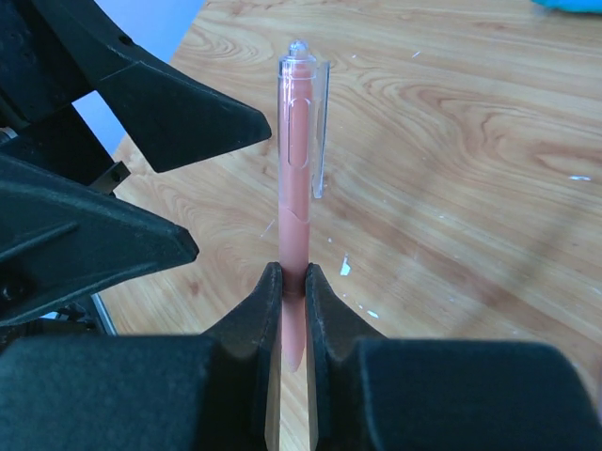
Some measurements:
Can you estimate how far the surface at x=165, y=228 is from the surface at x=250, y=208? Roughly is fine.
261 mm.
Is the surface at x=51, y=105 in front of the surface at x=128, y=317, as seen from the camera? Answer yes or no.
Yes.
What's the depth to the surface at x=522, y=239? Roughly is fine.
220 mm.
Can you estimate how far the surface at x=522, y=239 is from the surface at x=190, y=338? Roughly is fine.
236 mm.
